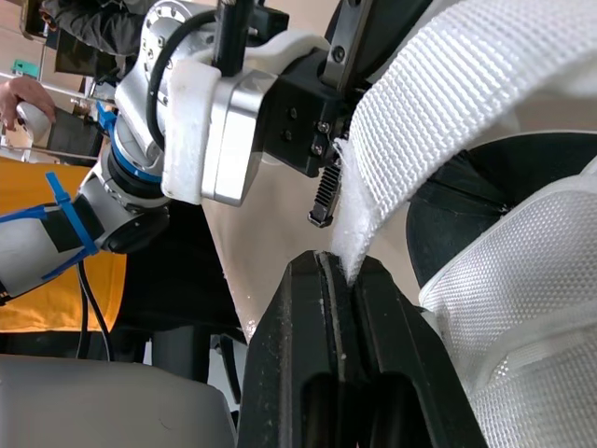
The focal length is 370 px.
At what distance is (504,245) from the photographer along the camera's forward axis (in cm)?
12.3

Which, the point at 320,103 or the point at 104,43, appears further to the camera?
the point at 104,43

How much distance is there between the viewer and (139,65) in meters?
0.215

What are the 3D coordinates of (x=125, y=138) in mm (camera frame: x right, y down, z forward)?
(-118, -61, 246)

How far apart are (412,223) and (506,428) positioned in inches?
3.80

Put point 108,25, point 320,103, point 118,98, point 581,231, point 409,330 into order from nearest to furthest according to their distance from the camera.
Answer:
point 409,330 → point 581,231 → point 320,103 → point 118,98 → point 108,25

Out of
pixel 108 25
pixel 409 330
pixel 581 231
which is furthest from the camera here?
pixel 108 25

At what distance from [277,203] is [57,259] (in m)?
0.179

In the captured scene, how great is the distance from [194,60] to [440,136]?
0.263ft

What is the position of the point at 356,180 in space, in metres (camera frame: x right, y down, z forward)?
(0.012, -0.010, 0.076)

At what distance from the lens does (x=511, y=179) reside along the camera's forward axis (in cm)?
14.1

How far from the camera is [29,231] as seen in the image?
0.274 meters

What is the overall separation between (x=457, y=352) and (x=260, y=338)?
0.089m

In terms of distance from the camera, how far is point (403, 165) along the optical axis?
68 millimetres

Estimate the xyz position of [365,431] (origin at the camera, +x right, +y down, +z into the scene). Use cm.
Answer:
(1.1, 3.4, 6.1)

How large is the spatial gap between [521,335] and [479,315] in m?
0.018

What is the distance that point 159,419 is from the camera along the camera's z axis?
259 millimetres

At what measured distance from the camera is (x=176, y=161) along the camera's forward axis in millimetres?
116

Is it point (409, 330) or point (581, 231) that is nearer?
point (409, 330)

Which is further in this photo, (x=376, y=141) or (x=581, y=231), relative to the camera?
(x=581, y=231)

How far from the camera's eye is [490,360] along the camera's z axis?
11.1 cm

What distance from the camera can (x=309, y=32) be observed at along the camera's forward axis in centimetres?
15.7

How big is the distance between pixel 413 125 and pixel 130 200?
26.1 cm
